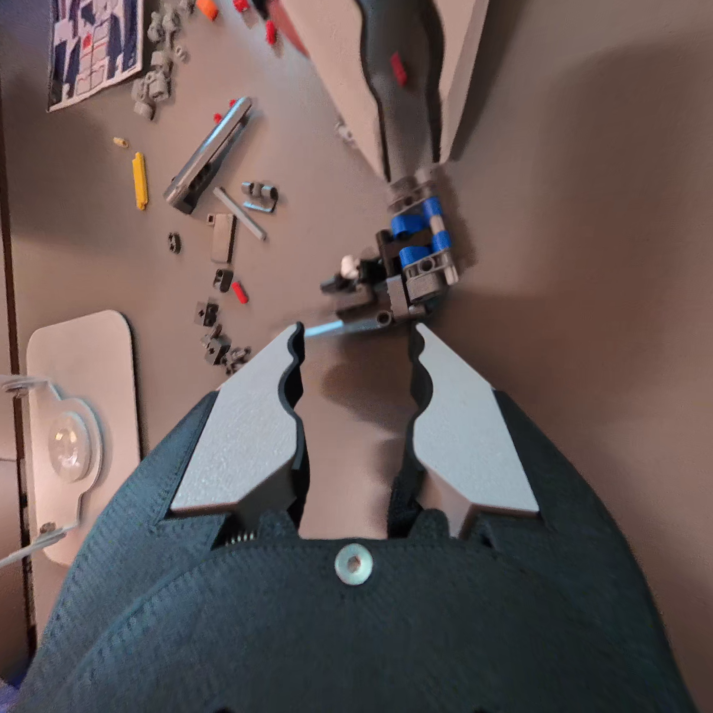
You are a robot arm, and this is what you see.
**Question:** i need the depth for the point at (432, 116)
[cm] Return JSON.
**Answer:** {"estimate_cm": 11.9}

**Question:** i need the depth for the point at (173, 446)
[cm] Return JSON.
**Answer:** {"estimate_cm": 7.4}

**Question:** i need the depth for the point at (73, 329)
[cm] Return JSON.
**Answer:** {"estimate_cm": 27.3}

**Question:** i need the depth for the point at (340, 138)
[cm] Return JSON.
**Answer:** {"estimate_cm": 16.9}

